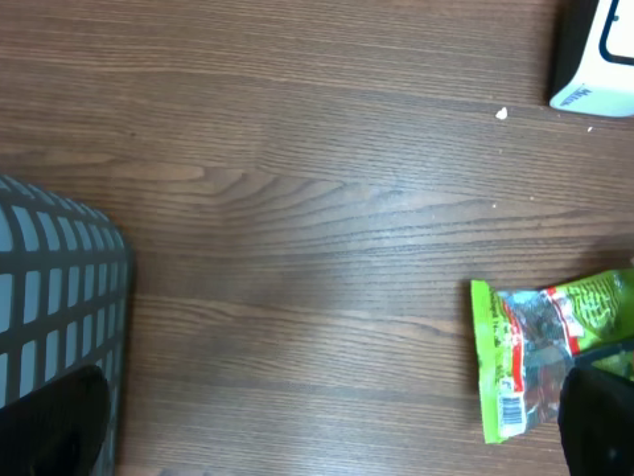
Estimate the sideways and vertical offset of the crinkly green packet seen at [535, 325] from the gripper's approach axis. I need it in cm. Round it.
19 cm to the right; 17 cm down.
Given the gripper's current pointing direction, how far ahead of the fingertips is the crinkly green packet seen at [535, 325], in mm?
249 mm.
